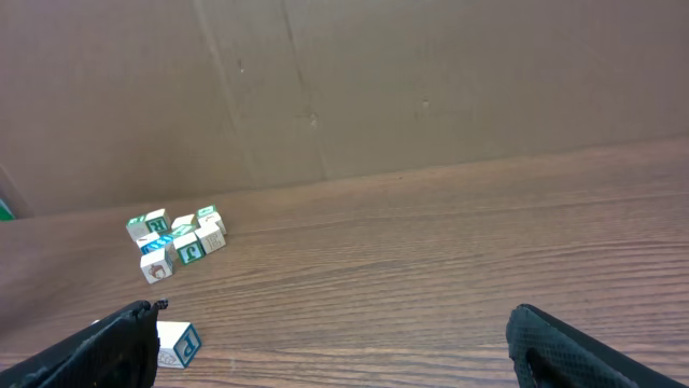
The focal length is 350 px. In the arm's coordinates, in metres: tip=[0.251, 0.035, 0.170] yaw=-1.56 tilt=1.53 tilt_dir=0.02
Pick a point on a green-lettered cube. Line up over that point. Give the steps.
Green-lettered cube: pixel (187, 244)
Spot straight below the gripper: below the picture
Error right in the picture ≈ -0.251 m
Error up in the picture ≈ 0.326 m
Picture right, in the arm's axes = (cos(yaw), sin(yaw)) = (cos(-1.56), sin(-1.56)) = (0.011, -1.000)
Picture up, in the arm's axes = (-sin(yaw), cos(yaw)) = (1.000, 0.011)
Move = error right * picture right + error up * picture up = -0.251 * (0.011, -1.000) + 0.326 * (1.000, 0.011) = (0.323, 0.255) m
Target = tip + move = (0.251, 0.035) + (0.323, 0.255) = (0.574, 0.290) m
Length of the move = sqrt(0.323^2 + 0.255^2) = 0.412 m
Lined up before the move (within 0.02 m)? 0.412 >= 0.02, so no
